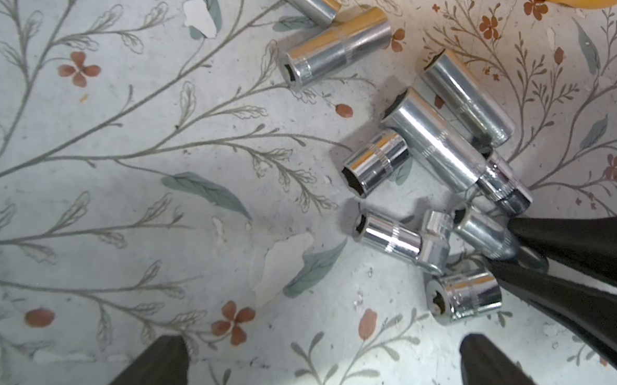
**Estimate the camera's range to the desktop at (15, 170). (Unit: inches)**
4.9in.

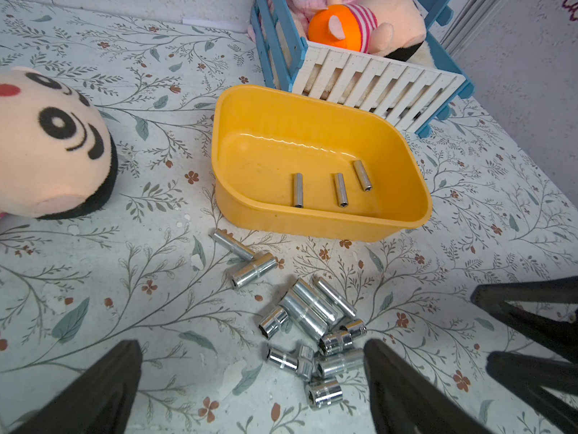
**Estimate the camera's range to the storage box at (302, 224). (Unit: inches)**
9.6in.

